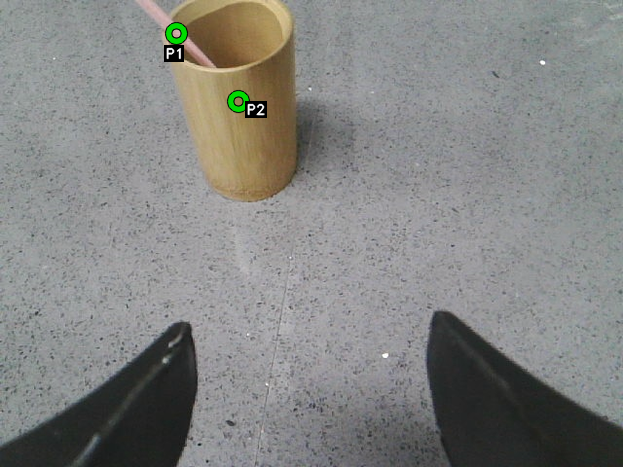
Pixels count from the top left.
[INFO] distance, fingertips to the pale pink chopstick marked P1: 0.242 meters
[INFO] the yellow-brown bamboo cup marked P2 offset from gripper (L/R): Left 0.047 meters
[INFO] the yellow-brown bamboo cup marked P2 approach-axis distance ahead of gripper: 0.203 meters
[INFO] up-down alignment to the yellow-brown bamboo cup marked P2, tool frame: Up 0.037 meters
